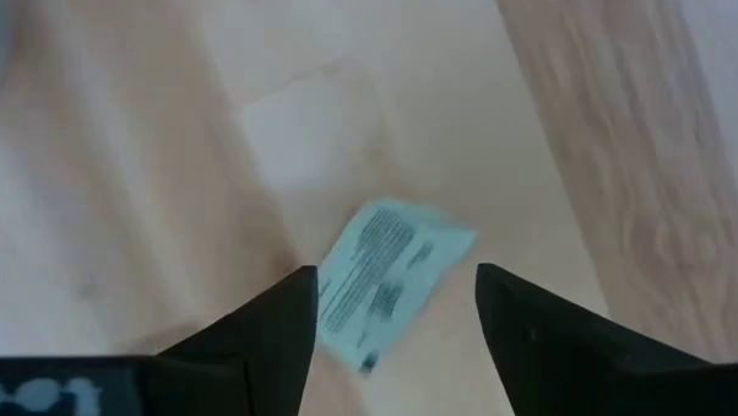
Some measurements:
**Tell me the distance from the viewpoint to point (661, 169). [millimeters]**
I'd say 116 mm.

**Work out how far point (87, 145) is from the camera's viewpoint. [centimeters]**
I'd say 13.0 cm.

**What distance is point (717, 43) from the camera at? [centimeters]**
It's about 11.1 cm away.

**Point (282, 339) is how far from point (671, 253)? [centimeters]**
Straight line: 11.7 cm.

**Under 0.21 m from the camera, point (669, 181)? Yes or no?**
yes

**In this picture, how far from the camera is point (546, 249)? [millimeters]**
It's 122 mm away.

